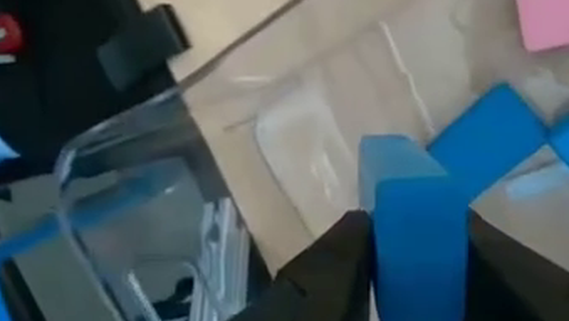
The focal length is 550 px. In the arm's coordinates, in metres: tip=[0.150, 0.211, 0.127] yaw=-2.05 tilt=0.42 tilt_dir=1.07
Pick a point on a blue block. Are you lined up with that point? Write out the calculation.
Blue block: pixel (415, 247)
Going straight down, the gripper lands at: (419, 228)
Gap right in the picture ≈ 0.005 m
Gap up in the picture ≈ 0.007 m, ignoring height (the point only appears below the landing spot because of the viewpoint)
Picture right, in the arm's axes = (cos(yaw), sin(yaw)) = (cos(-2.05), sin(-2.05)) = (-0.461, -0.887)
Picture up, in the arm's axes = (-sin(yaw), cos(yaw)) = (0.887, -0.461)
Move = gap right × picture right + gap up × picture up = 0.005 × (-0.461, -0.887) + 0.007 × (0.887, -0.461) = (0.004, -0.008) m
Goal = tip + move = (0.150, 0.211) + (0.004, -0.008) = (0.154, 0.203) m
Distance to move = √(0.004² + (-0.008)²) = 0.009 m
Lined up (within 0.02 m)? 0.009 < 0.02, so yes
